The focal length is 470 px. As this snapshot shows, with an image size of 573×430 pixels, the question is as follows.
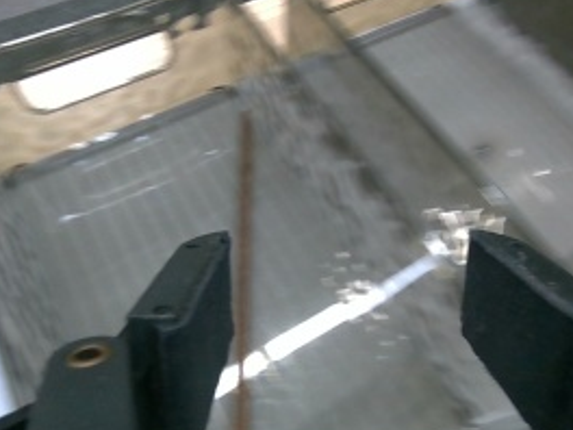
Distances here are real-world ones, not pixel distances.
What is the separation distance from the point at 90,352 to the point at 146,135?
252mm

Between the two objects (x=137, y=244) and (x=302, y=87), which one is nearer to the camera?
(x=302, y=87)

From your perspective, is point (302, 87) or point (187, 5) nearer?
point (302, 87)

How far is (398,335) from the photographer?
0.773ft

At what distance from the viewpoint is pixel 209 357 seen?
0.082 meters

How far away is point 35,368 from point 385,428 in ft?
0.493

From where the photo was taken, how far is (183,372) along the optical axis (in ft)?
0.228

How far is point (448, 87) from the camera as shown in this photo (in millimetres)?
326

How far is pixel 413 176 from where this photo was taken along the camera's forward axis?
24.0 centimetres

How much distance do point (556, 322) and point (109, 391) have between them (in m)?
0.064

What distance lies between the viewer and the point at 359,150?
0.660ft

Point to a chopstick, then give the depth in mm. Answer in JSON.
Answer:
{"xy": [244, 298], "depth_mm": 247}

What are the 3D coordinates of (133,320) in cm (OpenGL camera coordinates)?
(-2.3, -1.6, -7.0)

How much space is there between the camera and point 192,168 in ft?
0.952

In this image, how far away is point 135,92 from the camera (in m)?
0.291

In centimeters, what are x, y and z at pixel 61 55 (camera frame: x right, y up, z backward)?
(-11.5, 8.2, -25.0)

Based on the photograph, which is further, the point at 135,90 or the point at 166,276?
the point at 135,90

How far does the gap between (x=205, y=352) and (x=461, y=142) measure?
26.5 cm
